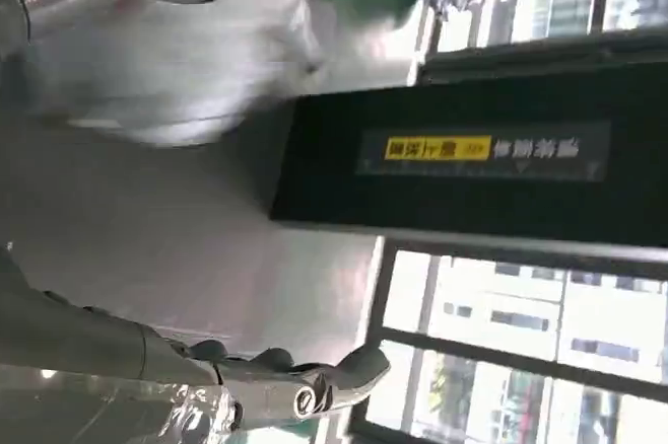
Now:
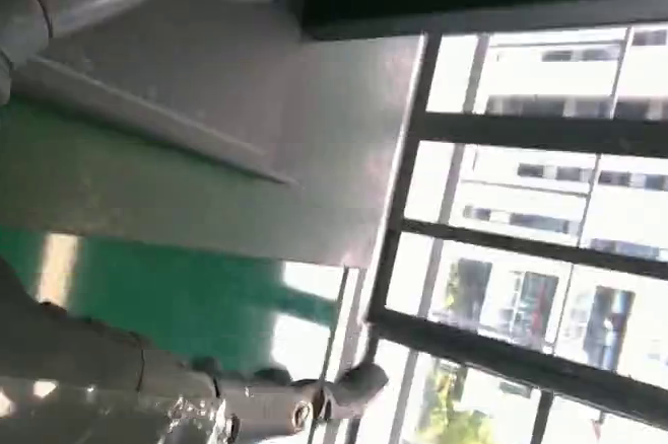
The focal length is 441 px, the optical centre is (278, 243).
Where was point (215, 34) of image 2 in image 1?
[191, 223]
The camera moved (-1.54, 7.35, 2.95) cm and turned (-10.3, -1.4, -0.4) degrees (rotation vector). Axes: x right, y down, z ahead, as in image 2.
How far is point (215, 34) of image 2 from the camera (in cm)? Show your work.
Same point in image 1: (191, 223)
Lens distortion: small
With the camera's turn undone = (191, 223) rotated by (10.3, 1.4, 0.4) degrees = (201, 142)
Parallax in y = 142 - 34 = 108 px
Pixels from centre = 142 - 243 = -101 px
Depth = (focal length × move down - pixels from centre × move ahead) / parallax = (441 × 7.35 - (-101) × 2.95) / 108 = (3241.35 - (-297.95)) / 108 = 3539.3 / 108 = 32.8 cm
